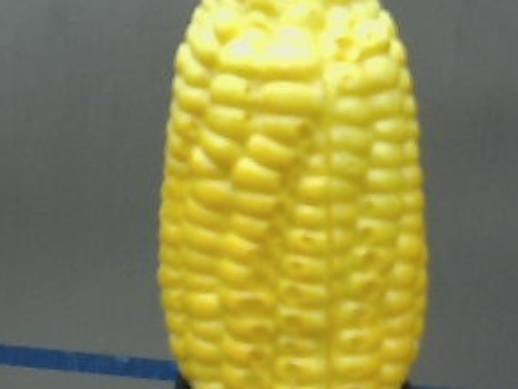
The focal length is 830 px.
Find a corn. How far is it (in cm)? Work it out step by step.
Pixel: (293, 245)
Opposite edges: (165, 181), (420, 181)
Span in the image = 420 - 165 = 255 px
True span ≈ 4.1 cm
Distance = focal length × true span / span in the image = 830 × 4.1 / 255 = 13.3 cm
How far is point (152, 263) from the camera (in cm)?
34.8
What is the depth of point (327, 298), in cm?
12.7
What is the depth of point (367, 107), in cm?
12.5
